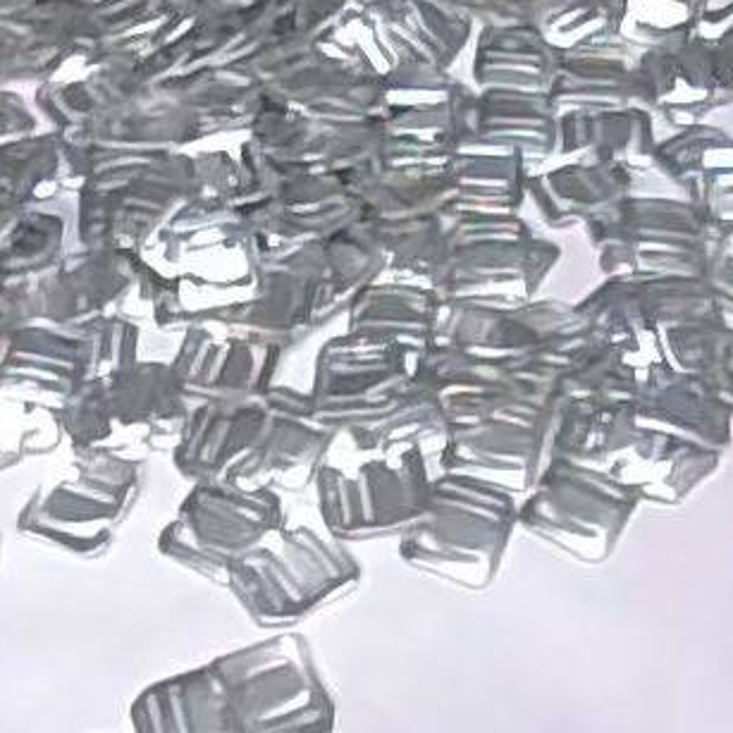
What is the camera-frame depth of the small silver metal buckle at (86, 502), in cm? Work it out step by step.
Edge pixels: (106, 451), (63, 548)
Actual span across the line of sight ≈ 3.4 cm
Span in the image = √((106 − 63)² + (548 − 451)²) = 106 px
Focal length ≈ 1570 px
Depth = focal length × actual span / span in the image = 1570 × 3.4 / 106 = 50.4 cm
